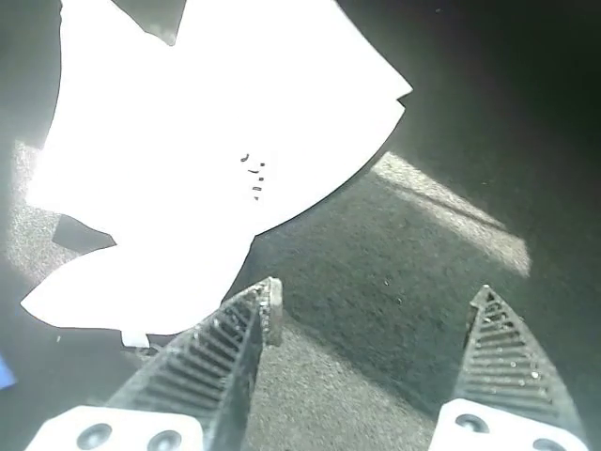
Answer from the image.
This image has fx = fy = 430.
The range from the camera to the white shirt @ (x=216, y=159) is 278 mm.
The depth of the dark felt-like table @ (x=403, y=245) is 262 mm.
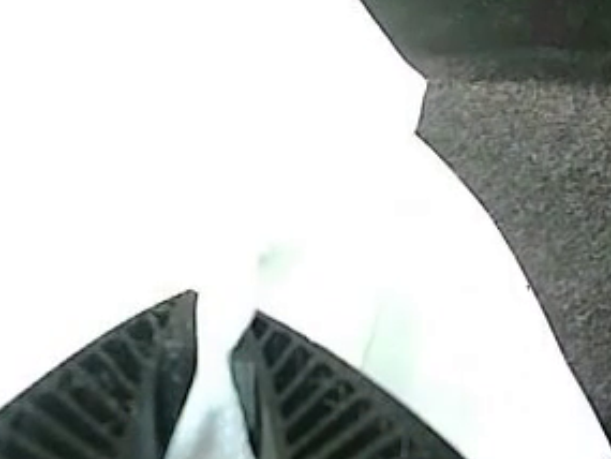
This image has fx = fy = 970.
The range from the camera to point (x=601, y=211) is 209 mm.
The depth of point (x=601, y=307) is 213 mm.
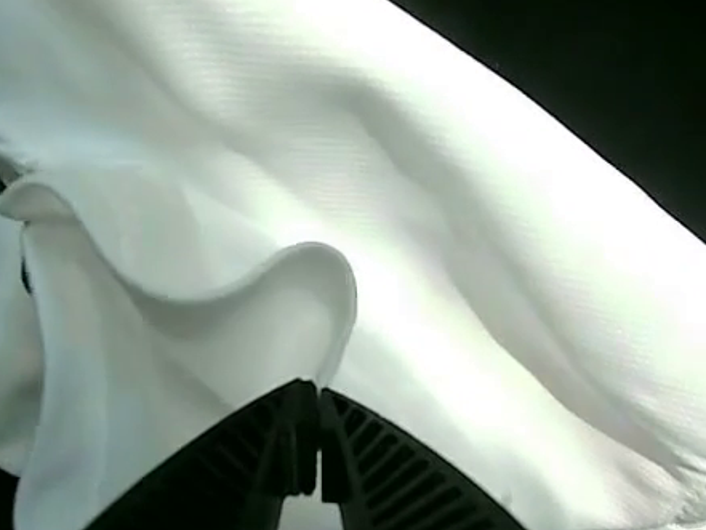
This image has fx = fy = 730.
The range from the camera to the shirt @ (x=396, y=186) is 156 mm.
The depth of point (x=553, y=489) is 157 mm.
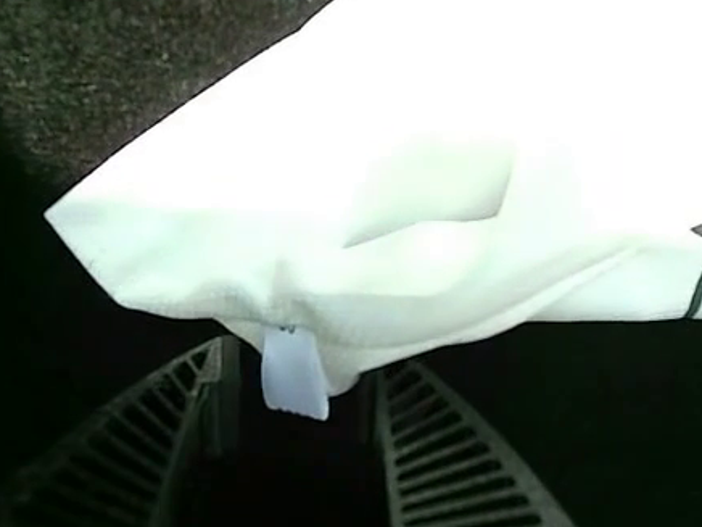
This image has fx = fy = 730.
The range from the camera to point (x=116, y=424) is 104 mm.
The depth of point (x=58, y=276) is 155 mm.
